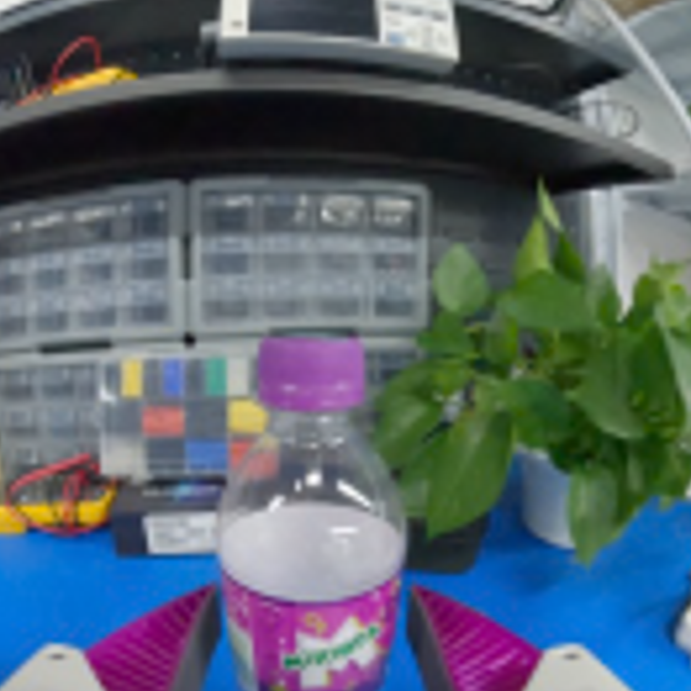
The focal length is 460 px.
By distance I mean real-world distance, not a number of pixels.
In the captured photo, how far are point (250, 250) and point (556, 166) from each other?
448mm

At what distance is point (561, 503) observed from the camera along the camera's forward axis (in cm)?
40.8

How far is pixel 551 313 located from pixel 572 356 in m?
0.10

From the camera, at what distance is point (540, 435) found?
0.995 ft

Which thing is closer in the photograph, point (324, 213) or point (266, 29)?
point (266, 29)

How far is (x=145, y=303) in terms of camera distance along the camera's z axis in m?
0.49

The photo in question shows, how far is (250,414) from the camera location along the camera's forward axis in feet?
1.54

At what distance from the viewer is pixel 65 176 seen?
1.900 ft

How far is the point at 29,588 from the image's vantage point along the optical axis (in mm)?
303

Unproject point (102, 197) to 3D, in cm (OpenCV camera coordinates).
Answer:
(-26.8, -17.7, 45.4)

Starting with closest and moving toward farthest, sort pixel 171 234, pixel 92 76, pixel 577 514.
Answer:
pixel 577 514, pixel 92 76, pixel 171 234

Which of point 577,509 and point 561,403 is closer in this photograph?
point 577,509

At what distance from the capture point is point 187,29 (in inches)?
21.19

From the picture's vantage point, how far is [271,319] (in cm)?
51.9

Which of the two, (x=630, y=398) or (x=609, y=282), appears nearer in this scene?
(x=630, y=398)

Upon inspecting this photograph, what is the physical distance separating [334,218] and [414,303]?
0.14m

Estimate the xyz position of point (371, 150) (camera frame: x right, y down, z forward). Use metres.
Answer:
(0.041, -0.277, 0.611)

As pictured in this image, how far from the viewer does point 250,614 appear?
4.47 inches

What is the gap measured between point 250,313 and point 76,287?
0.689 ft

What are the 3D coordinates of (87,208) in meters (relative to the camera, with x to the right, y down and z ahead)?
(-0.288, -0.167, 0.452)

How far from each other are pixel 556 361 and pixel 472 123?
10.16 inches

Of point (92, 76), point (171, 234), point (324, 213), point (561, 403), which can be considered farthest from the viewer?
point (324, 213)

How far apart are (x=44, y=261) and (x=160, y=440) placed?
0.26 meters
